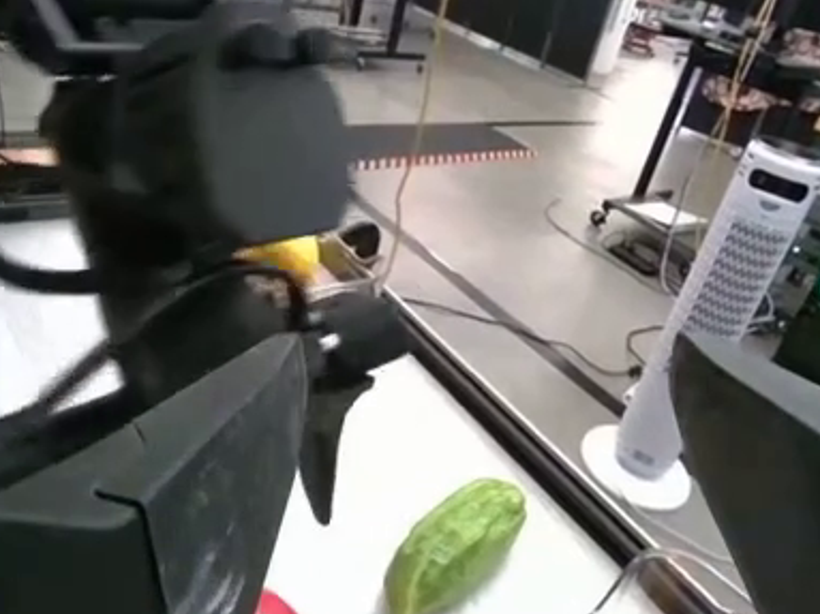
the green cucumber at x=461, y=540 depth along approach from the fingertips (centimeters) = 23
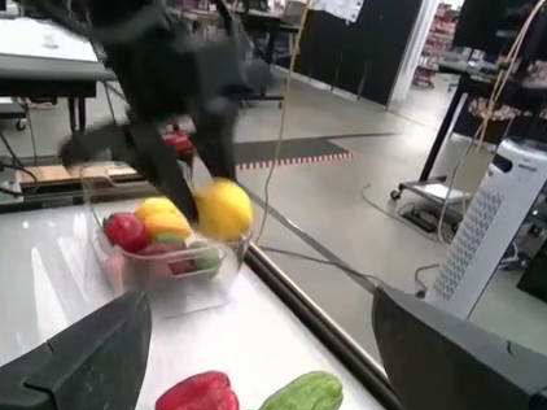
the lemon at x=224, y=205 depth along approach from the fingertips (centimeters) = 24
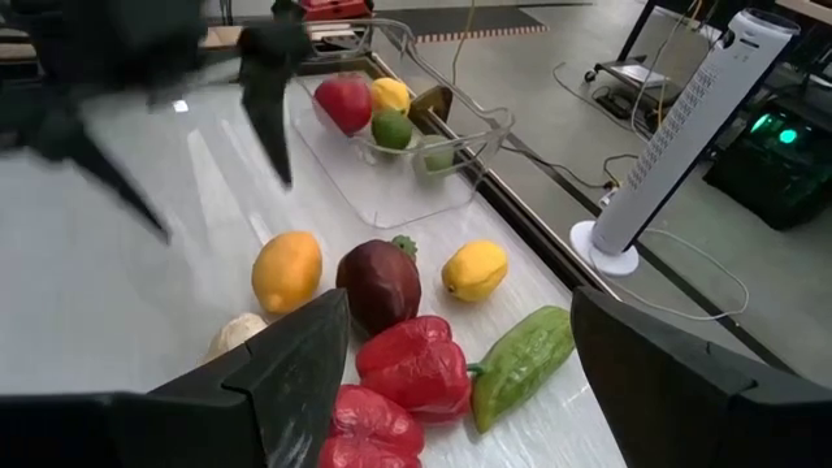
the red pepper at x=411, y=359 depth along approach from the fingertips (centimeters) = 14
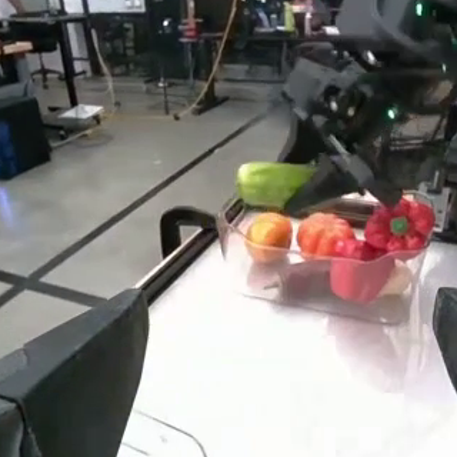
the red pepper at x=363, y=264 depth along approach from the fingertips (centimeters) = 38
